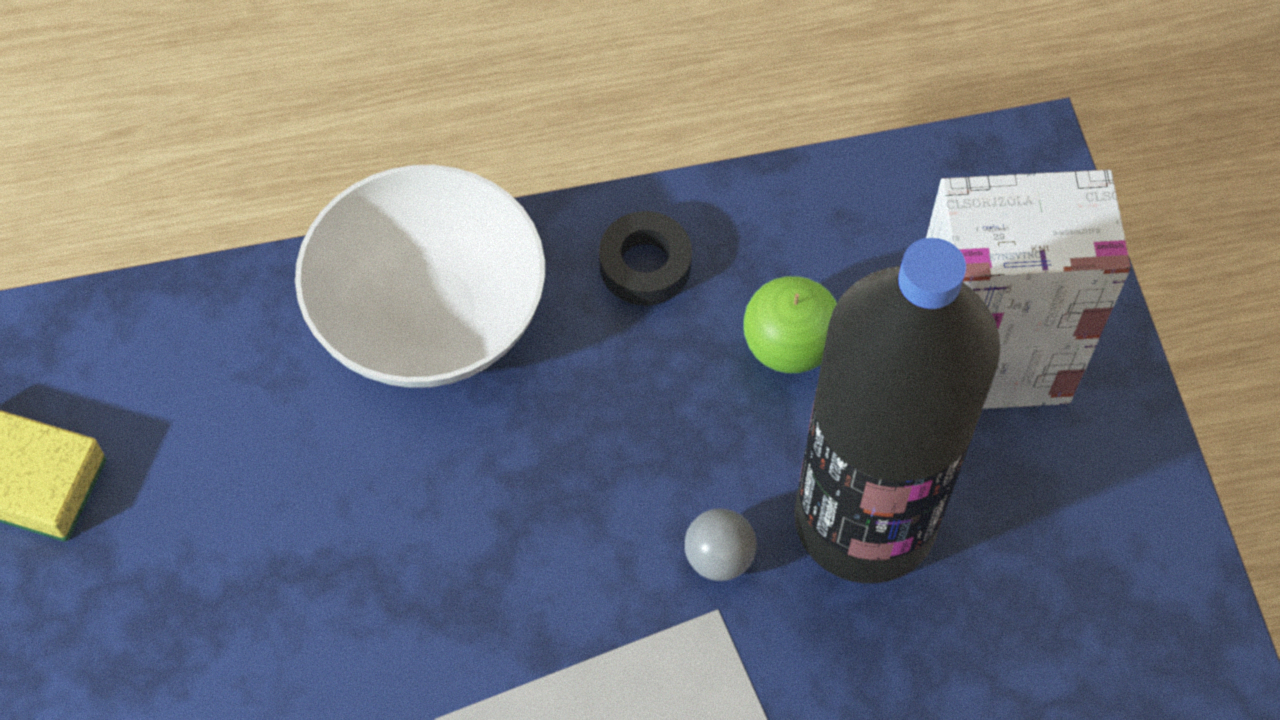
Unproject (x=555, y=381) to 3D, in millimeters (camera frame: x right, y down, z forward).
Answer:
(-53, 14, 1268)

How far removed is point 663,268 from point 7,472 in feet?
1.385

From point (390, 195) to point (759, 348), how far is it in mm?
258

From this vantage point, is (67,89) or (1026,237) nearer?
(1026,237)

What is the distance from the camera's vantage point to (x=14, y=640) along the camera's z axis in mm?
1189

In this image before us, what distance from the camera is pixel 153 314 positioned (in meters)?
1.289

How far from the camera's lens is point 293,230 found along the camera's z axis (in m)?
2.094

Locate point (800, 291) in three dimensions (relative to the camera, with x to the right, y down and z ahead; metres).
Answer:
(0.099, -0.042, 1.235)

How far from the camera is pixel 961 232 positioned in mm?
1116

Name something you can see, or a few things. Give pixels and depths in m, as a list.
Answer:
- bowl (420, 275): 1.298 m

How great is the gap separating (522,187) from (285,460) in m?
0.914

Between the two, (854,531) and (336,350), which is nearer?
(854,531)

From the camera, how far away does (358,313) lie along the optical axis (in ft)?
4.205

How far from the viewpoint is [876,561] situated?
46.24 inches

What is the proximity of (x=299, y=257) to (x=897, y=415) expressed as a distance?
1.412ft

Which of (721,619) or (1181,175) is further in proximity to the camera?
(1181,175)

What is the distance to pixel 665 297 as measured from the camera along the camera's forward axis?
128.9cm

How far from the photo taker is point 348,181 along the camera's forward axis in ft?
6.959
